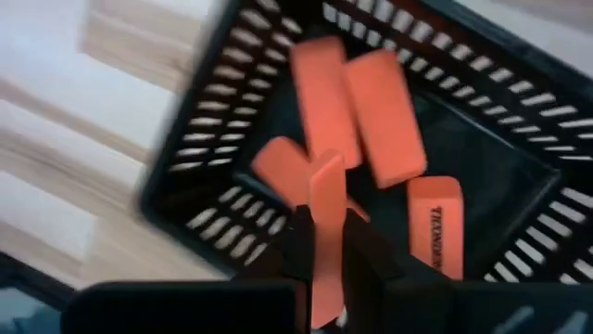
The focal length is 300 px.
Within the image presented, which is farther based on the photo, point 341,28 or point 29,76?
point 29,76

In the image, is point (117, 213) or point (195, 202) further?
point (117, 213)

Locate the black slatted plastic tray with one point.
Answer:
(222, 102)

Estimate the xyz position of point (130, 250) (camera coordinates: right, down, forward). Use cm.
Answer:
(-10.4, 5.2, 18.7)

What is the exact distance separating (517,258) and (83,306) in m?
0.17

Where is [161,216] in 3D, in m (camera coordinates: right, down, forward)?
(-0.054, 0.019, 0.119)

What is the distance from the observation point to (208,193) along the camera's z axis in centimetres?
14.6

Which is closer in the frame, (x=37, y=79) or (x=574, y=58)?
(x=574, y=58)

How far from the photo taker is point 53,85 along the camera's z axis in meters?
0.17

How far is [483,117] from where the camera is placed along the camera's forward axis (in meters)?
0.13

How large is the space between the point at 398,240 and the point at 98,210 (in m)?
0.18

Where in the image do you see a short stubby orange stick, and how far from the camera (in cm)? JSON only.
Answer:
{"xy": [326, 218], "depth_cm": 9.2}

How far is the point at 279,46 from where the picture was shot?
0.13 meters

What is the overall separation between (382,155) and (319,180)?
0.112 ft

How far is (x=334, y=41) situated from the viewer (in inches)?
4.73

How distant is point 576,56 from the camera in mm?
128

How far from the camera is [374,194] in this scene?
0.15m

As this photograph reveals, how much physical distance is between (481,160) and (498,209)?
0.03 metres

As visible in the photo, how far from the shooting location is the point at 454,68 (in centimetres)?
10.8
